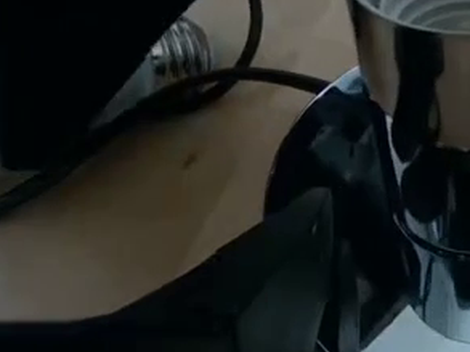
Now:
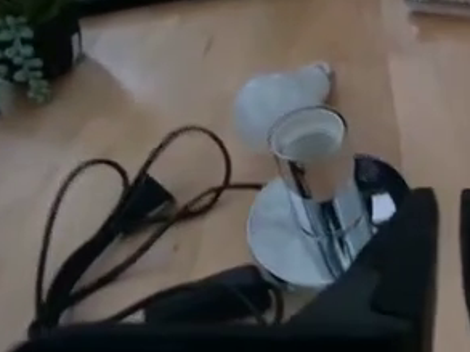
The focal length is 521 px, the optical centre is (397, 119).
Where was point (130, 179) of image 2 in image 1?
hidden
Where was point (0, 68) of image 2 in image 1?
out of view
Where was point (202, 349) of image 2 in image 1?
on the gripper
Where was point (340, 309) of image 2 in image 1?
on the gripper
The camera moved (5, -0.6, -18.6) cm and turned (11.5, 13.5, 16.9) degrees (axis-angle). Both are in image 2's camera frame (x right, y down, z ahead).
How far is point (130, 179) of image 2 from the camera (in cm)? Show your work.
In image 1: hidden, so can't triangulate
Depth ≈ 36.9 cm
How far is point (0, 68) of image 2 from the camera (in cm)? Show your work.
In image 1: out of view, so can't triangulate
Depth ≈ 44.0 cm
